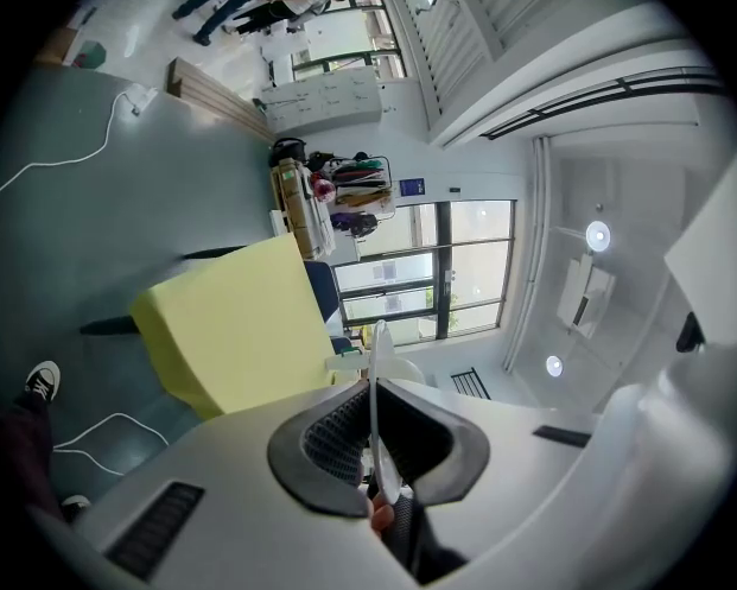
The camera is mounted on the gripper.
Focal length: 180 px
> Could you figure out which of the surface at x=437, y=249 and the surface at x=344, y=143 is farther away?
Probably the surface at x=437, y=249.
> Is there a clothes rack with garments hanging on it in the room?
Yes, clothes are hanging on a rack near the wall.
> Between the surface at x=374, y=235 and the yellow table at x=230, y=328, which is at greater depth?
The surface at x=374, y=235 is further.
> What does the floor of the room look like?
Much of the floor is a smooth, plain grey-green surface.
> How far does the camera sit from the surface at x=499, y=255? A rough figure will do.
373 cm, roughly.
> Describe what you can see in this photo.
This is a sideways, wide-angle view of a bright indoor room, with a gripper holding a thin, pale object in the foreground. A table with a plain yellow top stands nearby, and beyond it are a rack of clothes, white cabinets and large windows. Parts of people's legs and shoes show at the edges, and white cables lie on the floor.
